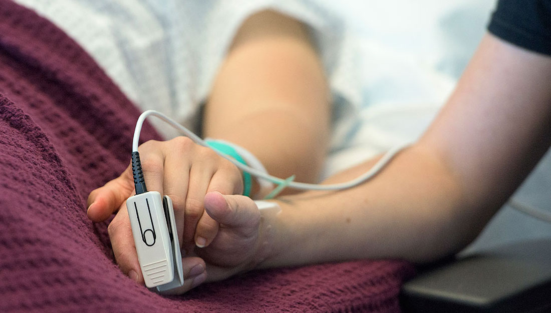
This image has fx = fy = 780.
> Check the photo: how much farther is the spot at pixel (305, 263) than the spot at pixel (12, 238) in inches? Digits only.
6.4
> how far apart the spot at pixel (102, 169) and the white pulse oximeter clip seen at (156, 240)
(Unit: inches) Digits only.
4.9
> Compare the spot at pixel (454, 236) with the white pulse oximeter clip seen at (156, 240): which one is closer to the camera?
white pulse oximeter clip seen at (156, 240)
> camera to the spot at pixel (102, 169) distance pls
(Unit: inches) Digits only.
21.8
